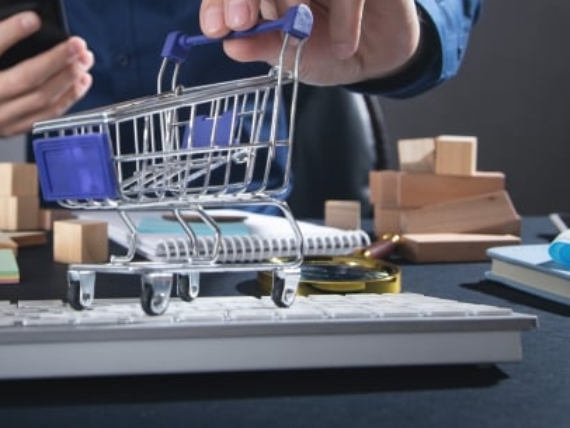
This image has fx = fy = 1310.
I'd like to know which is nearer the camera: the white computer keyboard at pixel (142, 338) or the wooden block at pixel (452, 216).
the white computer keyboard
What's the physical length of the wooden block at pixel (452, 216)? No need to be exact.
around 3 inches
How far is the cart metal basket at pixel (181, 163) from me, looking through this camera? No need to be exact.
around 21 inches
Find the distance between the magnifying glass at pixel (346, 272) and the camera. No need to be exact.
around 24 inches
